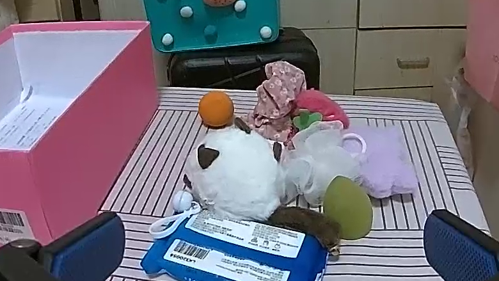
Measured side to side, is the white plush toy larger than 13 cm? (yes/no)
no
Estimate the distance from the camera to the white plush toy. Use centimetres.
It's about 37.2 cm away.
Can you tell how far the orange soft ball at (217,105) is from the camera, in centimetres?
Roughly 53.1 cm from the viewpoint.
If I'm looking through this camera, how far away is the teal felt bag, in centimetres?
Close to 104.6 cm.
